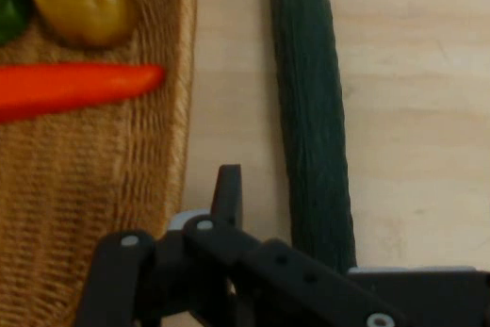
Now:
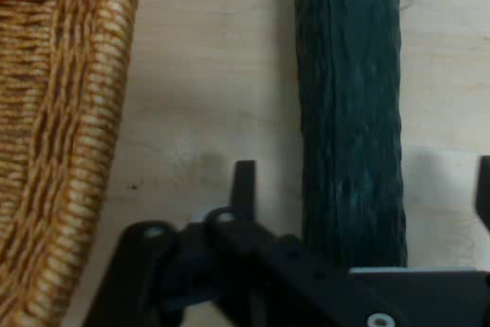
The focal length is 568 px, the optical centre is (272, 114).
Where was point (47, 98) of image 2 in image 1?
[127, 163]
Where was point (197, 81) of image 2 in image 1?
[219, 149]
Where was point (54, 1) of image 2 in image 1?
[128, 104]
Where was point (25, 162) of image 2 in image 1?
[116, 203]
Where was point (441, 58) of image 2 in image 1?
[373, 125]
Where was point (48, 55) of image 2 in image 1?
[126, 137]
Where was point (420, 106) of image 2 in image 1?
[362, 156]
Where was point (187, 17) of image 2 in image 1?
[211, 109]
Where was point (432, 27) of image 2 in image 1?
[366, 105]
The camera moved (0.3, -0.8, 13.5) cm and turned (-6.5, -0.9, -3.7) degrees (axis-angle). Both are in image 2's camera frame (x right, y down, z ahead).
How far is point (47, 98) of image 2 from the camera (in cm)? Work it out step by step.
Same point in image 1: (127, 163)
Lens distortion: small
Corrected for the turn = (127, 163) rotated by (6.5, 0.9, 3.7) degrees = (136, 89)
Shift in x = 136 - 47 = 89 px
Pixels from centre = 136 - 272 = -136 px
Depth = (focal length * move right - pixels from centre * move ahead) / shift = (568 * 0.3 - (-136) * 13.5) / 89 = (170.4 - (-1836)) / 89 = 2006.4 / 89 = 22.5 cm
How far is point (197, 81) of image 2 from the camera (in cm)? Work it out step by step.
Same point in image 1: (219, 149)
Lens distortion: small
Corrected for the turn = (219, 149) rotated by (6.5, 0.9, 3.7) degrees = (228, 81)
Shift in x = 228 - 197 = 31 px
Pixels from centre = 228 - 272 = -44 px
Depth = (focal length * move right - pixels from centre * move ahead) / shift = (568 * 0.3 - (-44) * 13.5) / 31 = (170.4 - (-594)) / 31 = 764.4 / 31 = 24.7 cm
